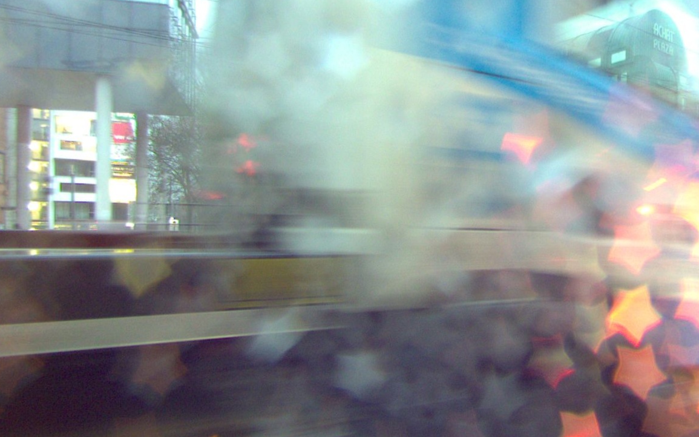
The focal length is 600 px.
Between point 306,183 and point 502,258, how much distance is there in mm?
565

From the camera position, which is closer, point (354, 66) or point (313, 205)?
point (354, 66)

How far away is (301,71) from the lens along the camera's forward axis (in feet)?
5.42

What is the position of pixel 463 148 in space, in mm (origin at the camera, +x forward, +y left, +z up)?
(1423, -276, 162)

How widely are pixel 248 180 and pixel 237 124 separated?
0.67ft

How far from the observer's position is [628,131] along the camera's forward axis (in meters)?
1.80

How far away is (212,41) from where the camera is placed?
2807mm

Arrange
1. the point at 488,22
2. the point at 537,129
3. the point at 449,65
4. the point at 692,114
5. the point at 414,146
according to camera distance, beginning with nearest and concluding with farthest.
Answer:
1. the point at 414,146
2. the point at 449,65
3. the point at 488,22
4. the point at 537,129
5. the point at 692,114

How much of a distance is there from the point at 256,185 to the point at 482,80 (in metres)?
0.92

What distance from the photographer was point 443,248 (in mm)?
1454

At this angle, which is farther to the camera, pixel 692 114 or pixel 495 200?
pixel 692 114

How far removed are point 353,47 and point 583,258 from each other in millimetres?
968

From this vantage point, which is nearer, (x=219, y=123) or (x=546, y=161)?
(x=546, y=161)

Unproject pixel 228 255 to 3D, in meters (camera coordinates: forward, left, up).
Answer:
(1.86, 0.37, -0.11)

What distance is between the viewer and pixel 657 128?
1.93m

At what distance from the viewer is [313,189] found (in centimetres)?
177

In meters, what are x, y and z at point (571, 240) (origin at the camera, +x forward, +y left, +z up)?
(1.72, -0.66, -0.06)

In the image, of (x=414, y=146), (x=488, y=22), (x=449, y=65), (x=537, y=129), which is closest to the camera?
(x=414, y=146)

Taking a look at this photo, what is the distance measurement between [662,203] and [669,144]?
0.20 m

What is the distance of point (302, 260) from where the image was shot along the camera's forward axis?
191cm

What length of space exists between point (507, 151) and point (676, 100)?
0.82 m

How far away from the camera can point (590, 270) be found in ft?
5.77

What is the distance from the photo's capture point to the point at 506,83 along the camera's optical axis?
5.30 ft
